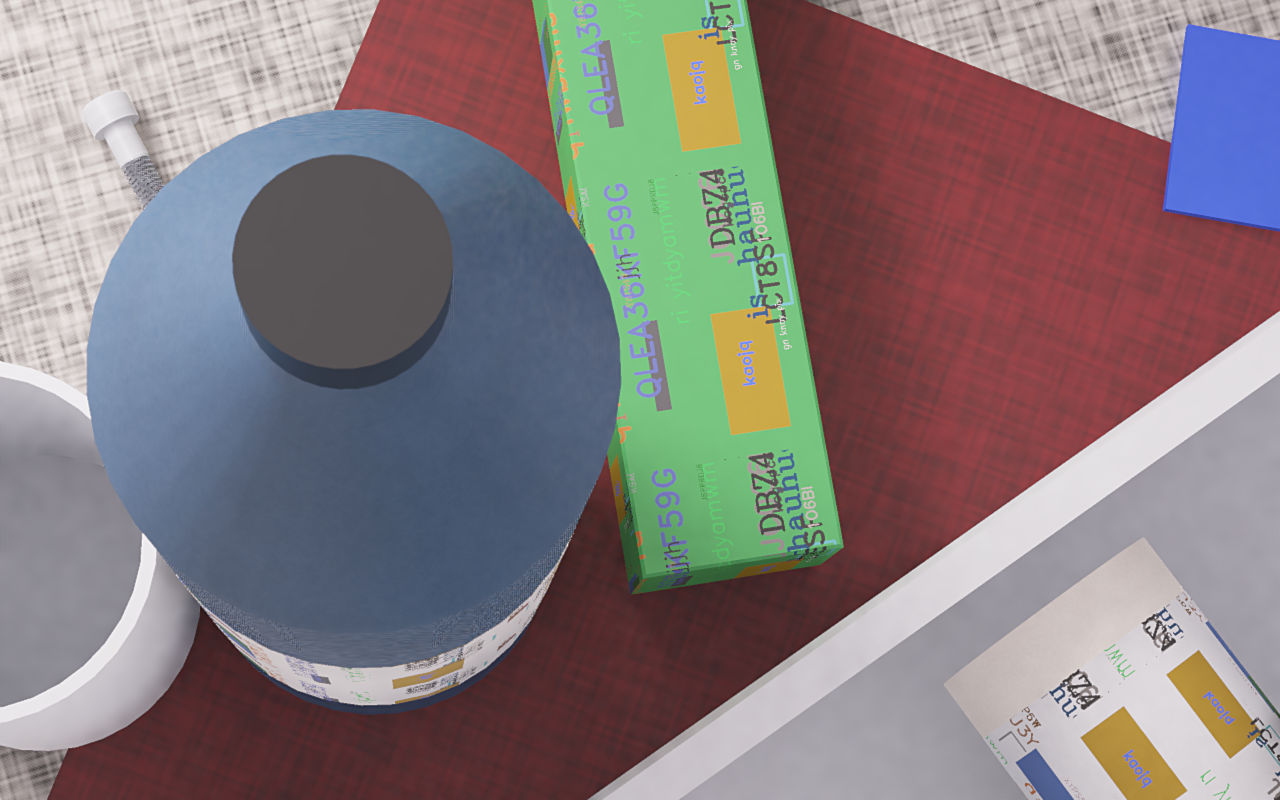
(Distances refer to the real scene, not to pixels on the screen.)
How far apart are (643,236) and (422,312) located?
0.939ft

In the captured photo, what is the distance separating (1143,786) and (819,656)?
0.080 meters

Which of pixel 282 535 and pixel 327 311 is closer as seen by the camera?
pixel 327 311

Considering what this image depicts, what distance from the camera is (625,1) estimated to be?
0.660 metres

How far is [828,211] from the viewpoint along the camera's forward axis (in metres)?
0.696

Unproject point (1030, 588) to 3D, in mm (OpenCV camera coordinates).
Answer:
(99, 48, 681)

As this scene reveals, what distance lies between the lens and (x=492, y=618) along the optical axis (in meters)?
0.492

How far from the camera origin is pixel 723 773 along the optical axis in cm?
66.6

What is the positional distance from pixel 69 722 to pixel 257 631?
0.134 metres

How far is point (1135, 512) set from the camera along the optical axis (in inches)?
27.02

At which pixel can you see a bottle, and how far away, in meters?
[357, 399], 0.385 meters

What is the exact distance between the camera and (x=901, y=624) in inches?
21.97

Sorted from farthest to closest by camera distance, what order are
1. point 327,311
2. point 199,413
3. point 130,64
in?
point 130,64 > point 199,413 > point 327,311

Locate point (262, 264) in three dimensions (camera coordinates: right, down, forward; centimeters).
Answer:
(-5.1, -1.8, 36.6)

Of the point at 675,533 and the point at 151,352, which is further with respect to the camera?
the point at 675,533

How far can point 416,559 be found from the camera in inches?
16.64

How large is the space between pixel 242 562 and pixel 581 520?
0.840 ft

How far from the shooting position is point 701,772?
0.549 meters
